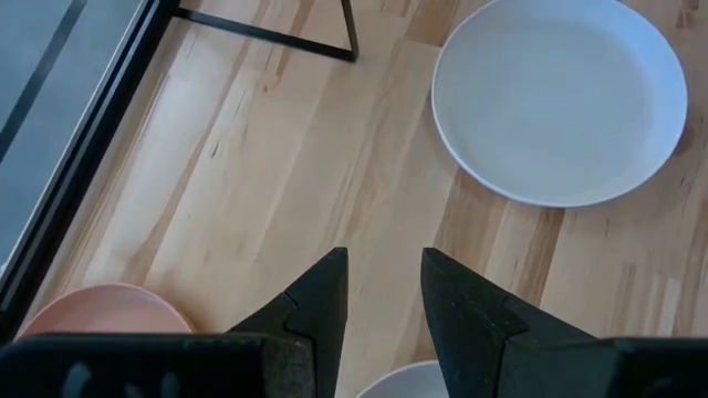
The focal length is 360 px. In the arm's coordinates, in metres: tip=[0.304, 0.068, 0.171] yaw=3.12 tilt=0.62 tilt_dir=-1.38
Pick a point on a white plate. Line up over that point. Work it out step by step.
White plate: pixel (559, 83)
Where the gripper would land: (404, 284)
Offset right in the picture ≈ 0.136 m
Offset up in the picture ≈ 0.165 m
Picture right, in the arm's axes = (cos(yaw), sin(yaw)) = (cos(3.12), sin(3.12)) = (-1.000, 0.022)
Picture up, in the arm's axes = (-sin(yaw), cos(yaw)) = (-0.022, -1.000)
Move = offset right × picture right + offset up × picture up = 0.136 × (-1.000, 0.022) + 0.165 × (-0.022, -1.000) = (-0.140, -0.162) m
New position = tip + move = (0.304, 0.068) + (-0.140, -0.162) = (0.164, -0.094) m
Distance to move = √((-0.140)² + (-0.162)²) = 0.214 m
Lined up before the move (within 0.02 m)? 0.214 ≥ 0.02, so no
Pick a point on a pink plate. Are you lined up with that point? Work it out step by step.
Pink plate: pixel (104, 309)
Where the gripper would land: (404, 284)
Offset right in the picture ≈ -0.258 m
Offset up in the picture ≈ -0.021 m
Picture right, in the arm's axes = (cos(yaw), sin(yaw)) = (cos(3.12), sin(3.12)) = (-1.000, 0.022)
Picture up, in the arm's axes = (-sin(yaw), cos(yaw)) = (-0.022, -1.000)
Move = offset right × picture right + offset up × picture up = -0.258 × (-1.000, 0.022) + (-0.021) × (-0.022, -1.000) = (0.258, 0.015) m
New position = tip + move = (0.304, 0.068) + (0.258, 0.015) = (0.562, 0.083) m
Distance to move = √(0.258² + 0.015²) = 0.258 m
Lined up (within 0.02 m)? 0.258 ≥ 0.02, so no
